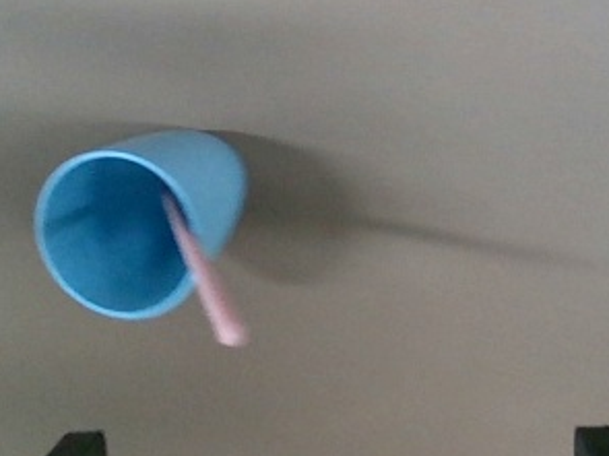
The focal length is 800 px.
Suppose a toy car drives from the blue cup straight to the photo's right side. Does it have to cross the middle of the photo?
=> yes
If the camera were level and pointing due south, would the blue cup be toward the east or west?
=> east
